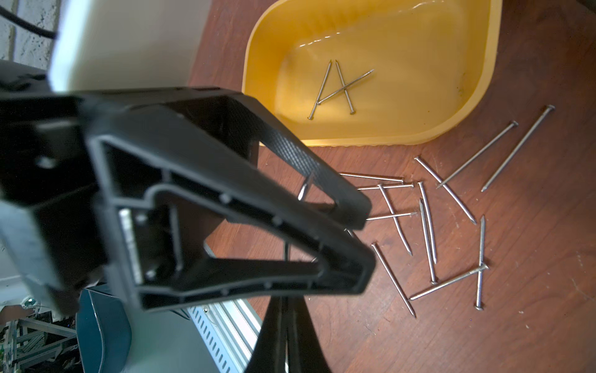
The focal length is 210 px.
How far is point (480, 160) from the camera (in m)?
0.182
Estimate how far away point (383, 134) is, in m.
0.224
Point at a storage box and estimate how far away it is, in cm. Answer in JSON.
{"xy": [380, 140], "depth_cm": 17.0}
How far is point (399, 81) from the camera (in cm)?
21.9
